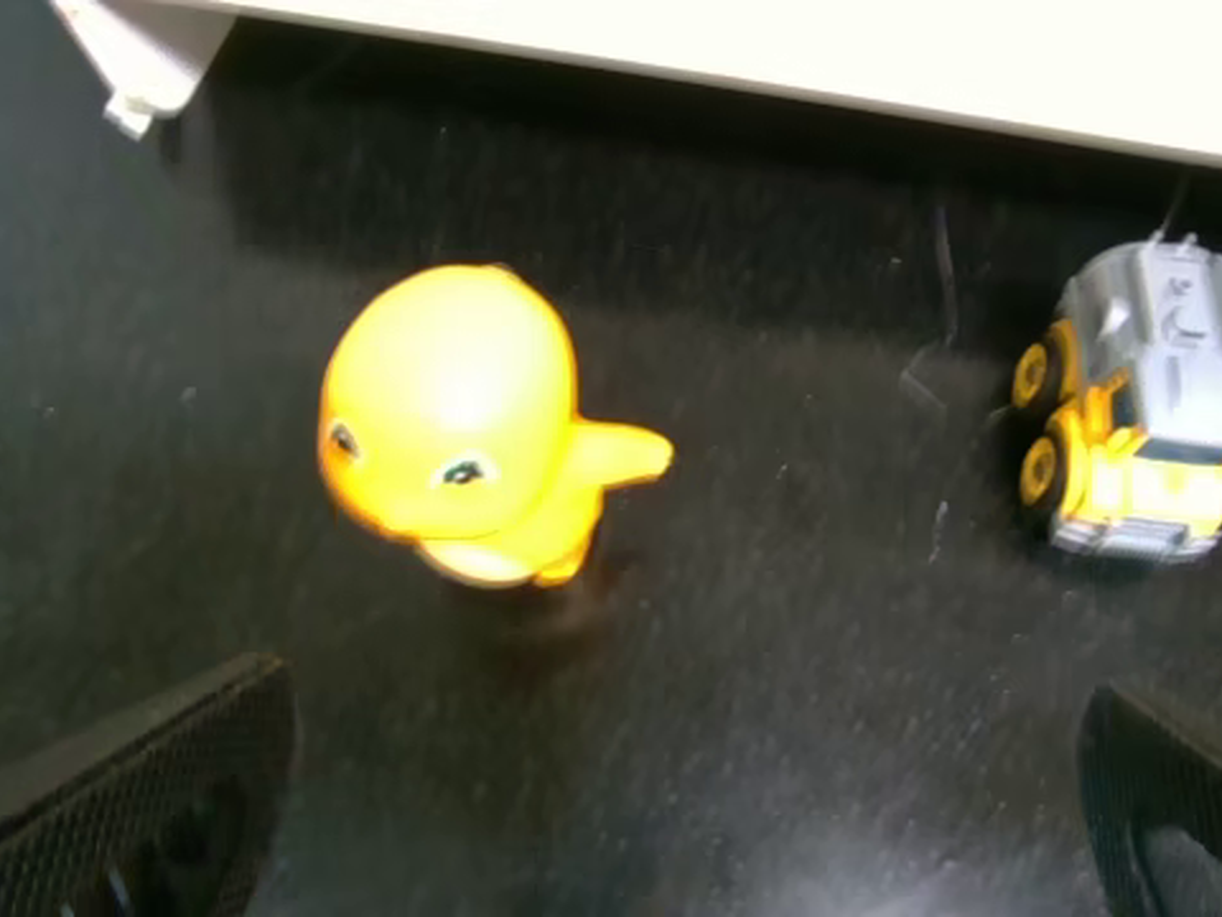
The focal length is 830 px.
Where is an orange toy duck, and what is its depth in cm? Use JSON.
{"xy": [474, 426], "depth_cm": 18.6}
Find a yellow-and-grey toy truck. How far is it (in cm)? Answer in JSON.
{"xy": [1141, 406], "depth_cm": 26.9}
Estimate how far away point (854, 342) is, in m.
0.356
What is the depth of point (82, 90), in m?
0.408
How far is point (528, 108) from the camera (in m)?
0.408
